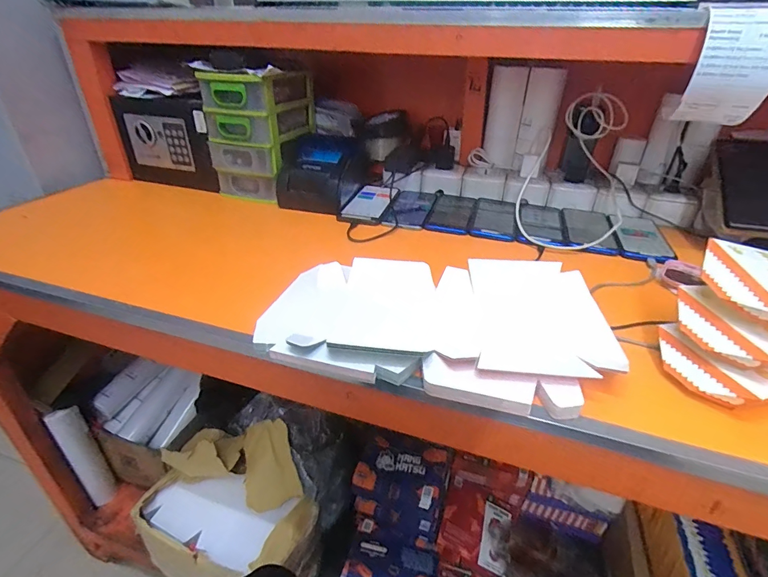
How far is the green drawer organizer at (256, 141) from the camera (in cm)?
78.9
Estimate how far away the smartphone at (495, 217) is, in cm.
71.7
